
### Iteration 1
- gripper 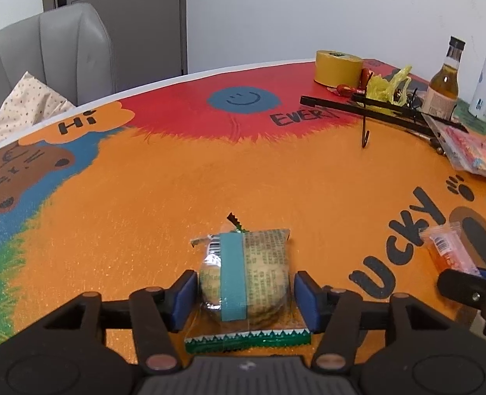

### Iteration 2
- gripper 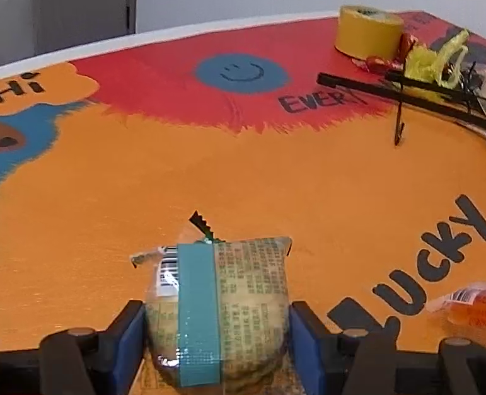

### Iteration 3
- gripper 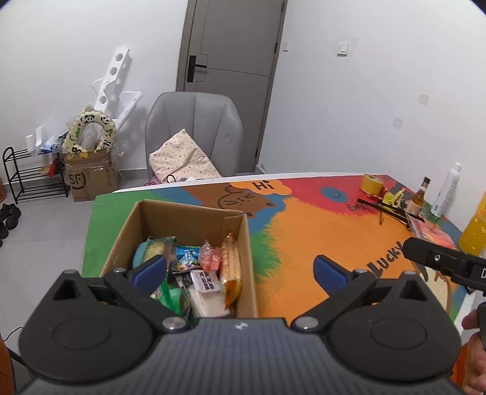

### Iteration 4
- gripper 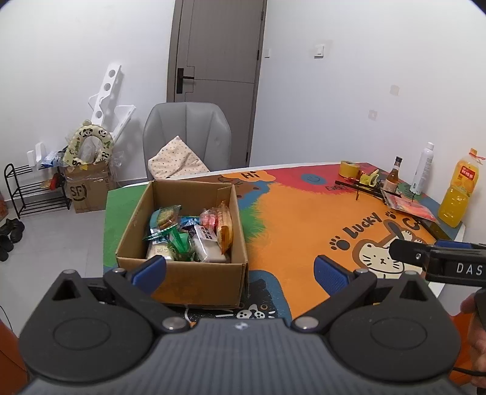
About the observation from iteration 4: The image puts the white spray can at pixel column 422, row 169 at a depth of 719 mm.
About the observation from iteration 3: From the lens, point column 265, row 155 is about 2178 mm away.
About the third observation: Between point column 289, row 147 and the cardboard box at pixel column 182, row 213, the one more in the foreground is the cardboard box at pixel column 182, row 213.
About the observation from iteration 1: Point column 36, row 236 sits 186 mm from the camera.
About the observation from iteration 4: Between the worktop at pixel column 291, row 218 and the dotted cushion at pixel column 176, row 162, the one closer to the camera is the worktop.
